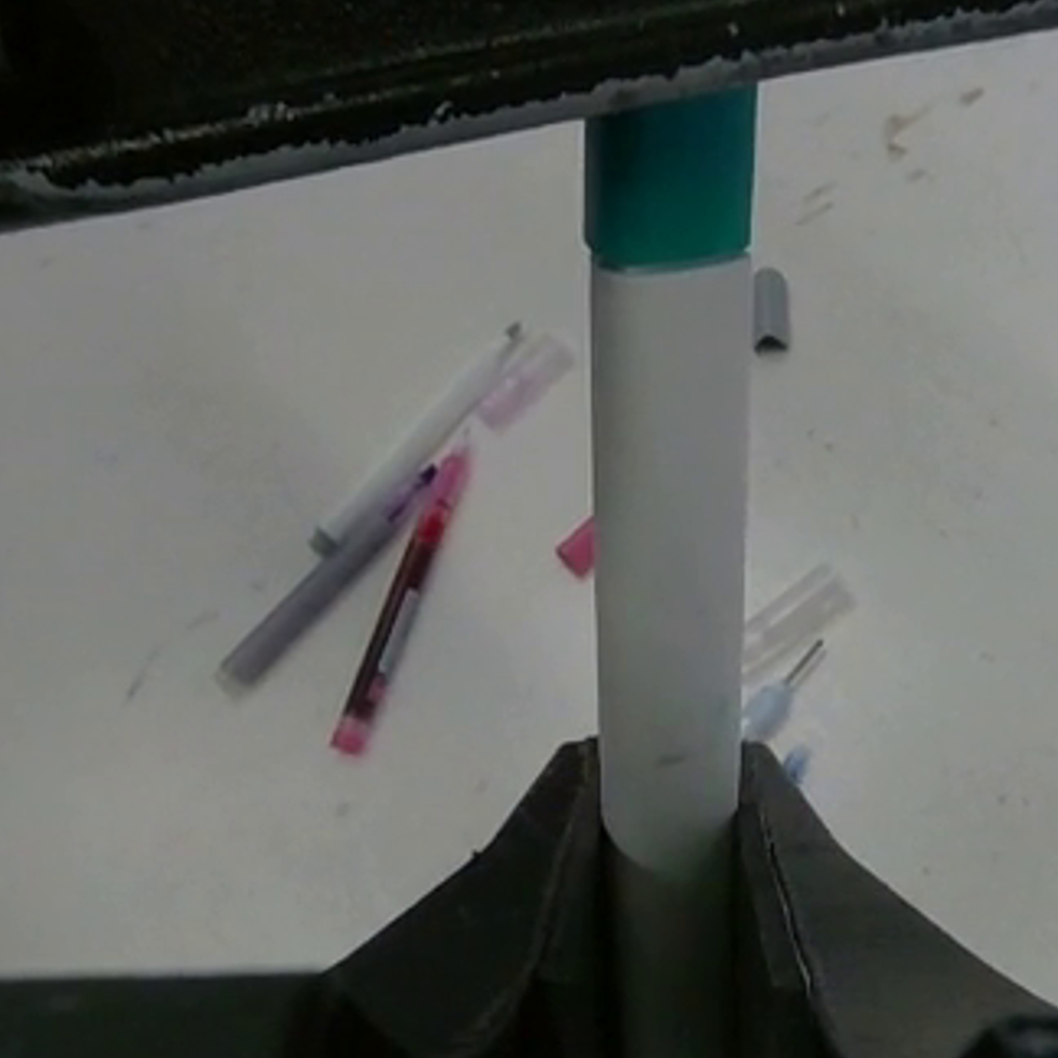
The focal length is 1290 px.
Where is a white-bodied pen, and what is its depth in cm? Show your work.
Location: (671, 543)
Endpoints: (599, 617), (742, 619)
Size in pixels = sqrt((742 - 599)**2 + (619 - 617)**2) = 143 px
Physical size ~ 1.2 cm
Distance = focal length * physical size / size in pixels = 1290 * 1.2 / 143 = 10.8 cm
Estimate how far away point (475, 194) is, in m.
0.513
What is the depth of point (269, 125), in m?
0.070
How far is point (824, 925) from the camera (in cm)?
9.0
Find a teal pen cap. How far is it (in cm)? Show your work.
Location: (671, 184)
Endpoints: (586, 179), (752, 179)
Size in pixels = 752 - 586 = 166 px
Physical size ~ 1.2 cm
Distance = focal length * physical size / size in pixels = 1290 * 1.2 / 166 = 9.3 cm
